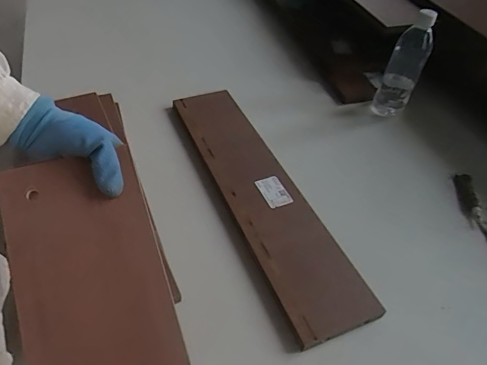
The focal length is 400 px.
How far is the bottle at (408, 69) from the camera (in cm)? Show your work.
Endpoints: (432, 10), (381, 117)
Physical size ~ 23.6 cm
Size in pixels = sqrt((432 - 381)**2 + (117 - 10)**2) = 119 px
Distance from the camera = focal length * physical size / size in pixels = 400 * 23.6 / 119 = 79.3 cm
